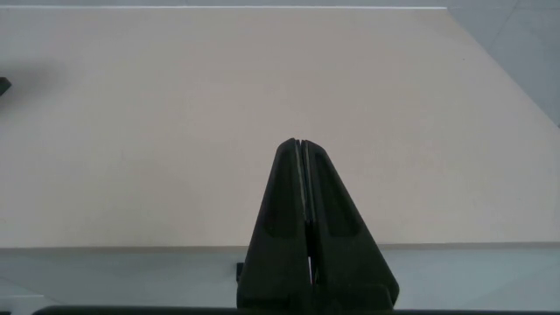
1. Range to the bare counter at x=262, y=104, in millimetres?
439 millimetres
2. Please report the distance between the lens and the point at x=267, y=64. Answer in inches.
20.0 inches
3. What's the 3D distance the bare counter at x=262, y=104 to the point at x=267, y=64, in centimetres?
10.9 centimetres
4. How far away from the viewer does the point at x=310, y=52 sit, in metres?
0.533 metres
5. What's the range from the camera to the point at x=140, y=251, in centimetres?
30.2 centimetres
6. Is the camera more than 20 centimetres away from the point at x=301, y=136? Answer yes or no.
yes
